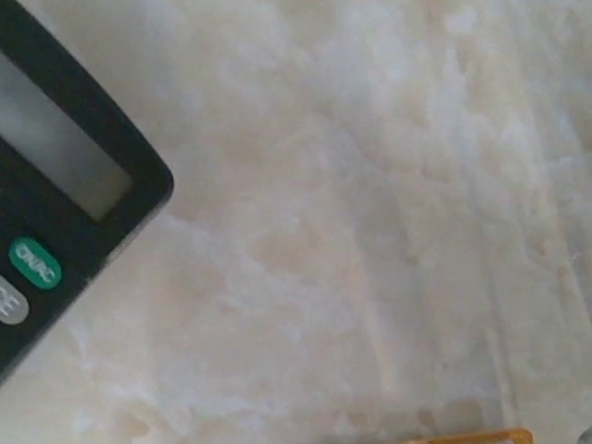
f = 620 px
Comparing the spot at (552, 296) with the spot at (400, 438), the nearer to the camera is the spot at (400, 438).
Comparing the spot at (78, 340) with the spot at (534, 49), the nearer to the camera is the spot at (78, 340).
Comparing the spot at (128, 99) with the spot at (342, 213), the nearer to the camera is the spot at (128, 99).
The spot at (194, 136) sits 24.0 centimetres from the camera.
